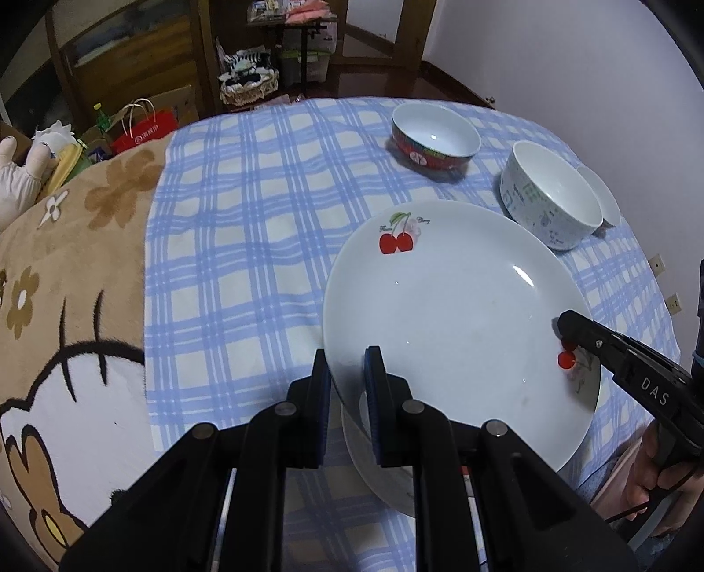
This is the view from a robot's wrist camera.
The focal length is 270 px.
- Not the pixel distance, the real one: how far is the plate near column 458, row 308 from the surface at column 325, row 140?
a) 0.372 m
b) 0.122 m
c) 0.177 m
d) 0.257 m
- d
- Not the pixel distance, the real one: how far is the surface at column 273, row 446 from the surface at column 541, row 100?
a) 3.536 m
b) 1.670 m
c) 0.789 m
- b
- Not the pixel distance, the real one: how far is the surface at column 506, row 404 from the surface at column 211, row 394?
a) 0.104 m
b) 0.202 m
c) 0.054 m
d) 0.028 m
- b
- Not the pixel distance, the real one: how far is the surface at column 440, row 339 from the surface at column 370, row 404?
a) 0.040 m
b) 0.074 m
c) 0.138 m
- b
